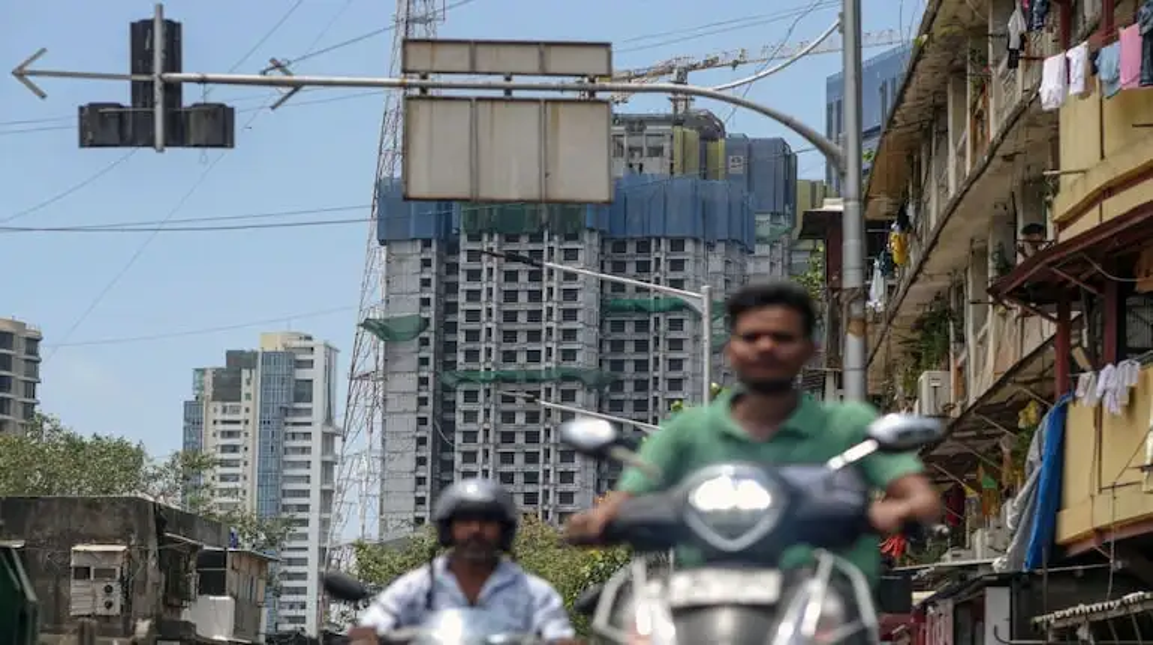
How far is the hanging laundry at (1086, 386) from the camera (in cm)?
2560.9
